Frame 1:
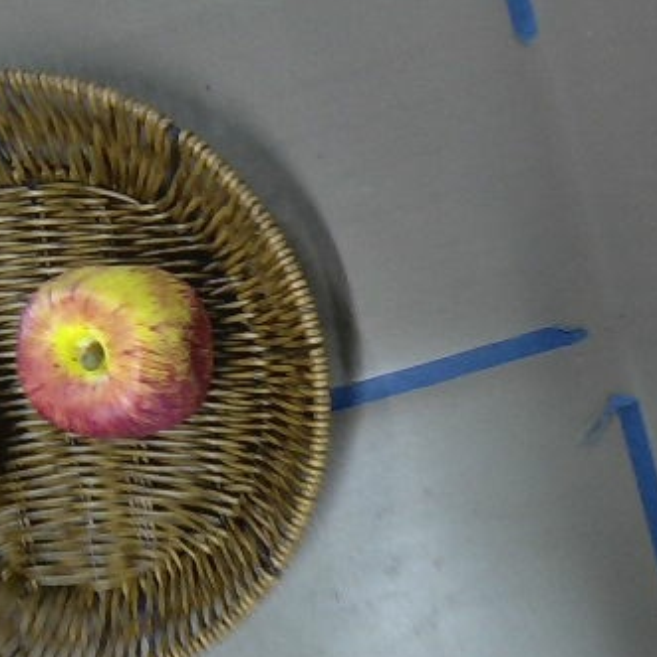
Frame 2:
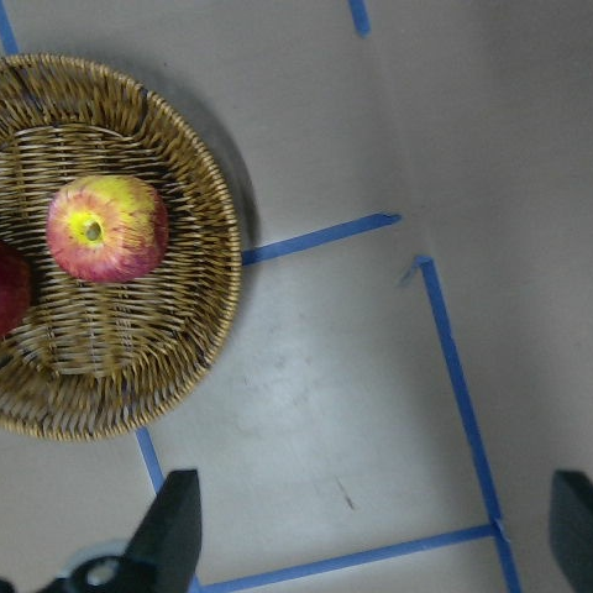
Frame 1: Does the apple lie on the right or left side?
left

